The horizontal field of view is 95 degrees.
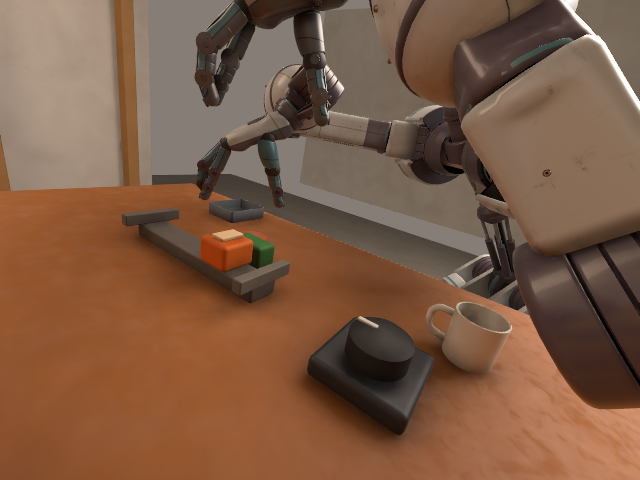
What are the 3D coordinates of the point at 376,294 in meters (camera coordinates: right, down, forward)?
(0.116, 0.111, 0.599)

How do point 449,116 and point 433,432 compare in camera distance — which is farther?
point 449,116

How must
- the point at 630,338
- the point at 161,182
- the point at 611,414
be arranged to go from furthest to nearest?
the point at 161,182
the point at 611,414
the point at 630,338

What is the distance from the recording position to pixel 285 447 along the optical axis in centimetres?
28.3

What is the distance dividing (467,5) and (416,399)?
1.190 ft

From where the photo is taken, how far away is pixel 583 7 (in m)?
3.41

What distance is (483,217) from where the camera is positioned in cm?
82.0

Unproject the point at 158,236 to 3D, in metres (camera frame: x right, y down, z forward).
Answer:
(-0.337, -0.007, 0.612)

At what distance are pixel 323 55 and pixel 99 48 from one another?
3197 millimetres

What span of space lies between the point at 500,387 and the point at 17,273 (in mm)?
744

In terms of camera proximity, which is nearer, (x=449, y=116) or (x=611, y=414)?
(x=611, y=414)

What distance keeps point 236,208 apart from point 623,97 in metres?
0.93

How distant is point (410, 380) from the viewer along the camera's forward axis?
352 mm

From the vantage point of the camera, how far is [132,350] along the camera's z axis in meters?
0.36

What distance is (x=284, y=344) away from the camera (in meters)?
0.41

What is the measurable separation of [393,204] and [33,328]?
16.720 ft

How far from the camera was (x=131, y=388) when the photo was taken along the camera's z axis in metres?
0.31

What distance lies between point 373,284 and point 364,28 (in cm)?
554.0

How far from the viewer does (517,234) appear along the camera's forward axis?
4206 mm

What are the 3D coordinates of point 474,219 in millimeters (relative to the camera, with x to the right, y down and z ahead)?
(2359, -313, 4475)

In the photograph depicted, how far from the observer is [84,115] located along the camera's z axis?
2589 millimetres

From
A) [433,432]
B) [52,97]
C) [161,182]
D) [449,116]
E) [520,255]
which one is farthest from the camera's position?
[161,182]

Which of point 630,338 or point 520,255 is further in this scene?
point 520,255
